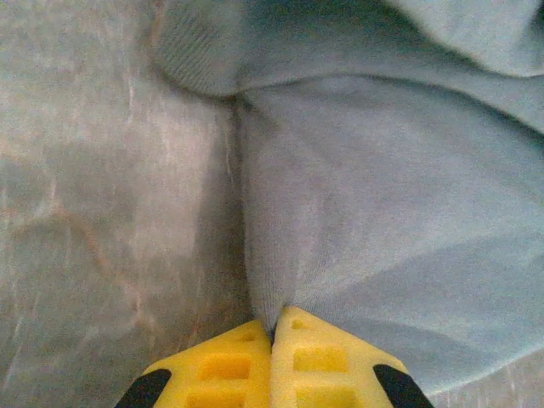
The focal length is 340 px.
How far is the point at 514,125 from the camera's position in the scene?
16.2cm

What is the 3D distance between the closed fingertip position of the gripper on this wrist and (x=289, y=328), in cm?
1.4

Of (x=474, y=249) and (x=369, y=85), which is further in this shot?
(x=474, y=249)

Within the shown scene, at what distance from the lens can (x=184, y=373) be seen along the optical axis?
0.205ft

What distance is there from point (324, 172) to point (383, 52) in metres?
0.05

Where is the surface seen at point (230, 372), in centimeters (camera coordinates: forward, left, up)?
(7.2, 0.8, -3.7)

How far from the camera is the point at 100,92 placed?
84 millimetres

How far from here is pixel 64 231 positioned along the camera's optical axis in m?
0.08

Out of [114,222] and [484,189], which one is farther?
[484,189]

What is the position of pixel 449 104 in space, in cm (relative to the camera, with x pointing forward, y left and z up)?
(14.4, -7.9, 4.4)

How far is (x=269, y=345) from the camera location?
7.3cm

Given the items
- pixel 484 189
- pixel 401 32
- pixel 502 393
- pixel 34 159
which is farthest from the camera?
pixel 502 393

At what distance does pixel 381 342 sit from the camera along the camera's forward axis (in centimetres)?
13.0

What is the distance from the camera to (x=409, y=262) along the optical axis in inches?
5.32

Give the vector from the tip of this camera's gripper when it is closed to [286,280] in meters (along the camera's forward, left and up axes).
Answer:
(0.011, -0.004, 0.011)

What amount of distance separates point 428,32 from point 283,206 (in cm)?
8.6

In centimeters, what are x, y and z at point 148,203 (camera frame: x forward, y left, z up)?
(9.1, 3.2, 0.0)

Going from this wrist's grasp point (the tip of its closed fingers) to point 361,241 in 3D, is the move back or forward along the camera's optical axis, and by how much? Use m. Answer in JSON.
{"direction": "forward", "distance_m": 0.029}

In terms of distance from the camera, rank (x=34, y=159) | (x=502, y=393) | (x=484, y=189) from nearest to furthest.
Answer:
1. (x=34, y=159)
2. (x=484, y=189)
3. (x=502, y=393)

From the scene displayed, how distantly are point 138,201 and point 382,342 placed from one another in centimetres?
10.5

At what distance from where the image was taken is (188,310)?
0.319 feet

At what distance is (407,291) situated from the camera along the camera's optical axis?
0.14 meters

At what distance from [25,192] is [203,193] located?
0.142 feet

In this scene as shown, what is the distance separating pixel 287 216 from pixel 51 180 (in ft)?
0.21

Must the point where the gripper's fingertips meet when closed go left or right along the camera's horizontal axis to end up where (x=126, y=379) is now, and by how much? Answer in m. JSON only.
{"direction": "left", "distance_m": 0.039}

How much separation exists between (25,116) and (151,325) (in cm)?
6.1

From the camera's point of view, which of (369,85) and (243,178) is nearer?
(243,178)
